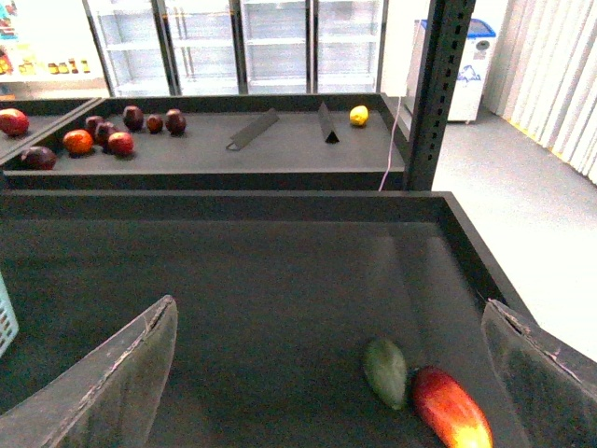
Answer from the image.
3D distance between the apple at pixel (450, 409) and the dull green oval fruit at pixel (387, 371)	8.4 cm.
the dull green oval fruit tip-to-tip length	9.0 cm.
true width of the dull green oval fruit	5.5 cm.
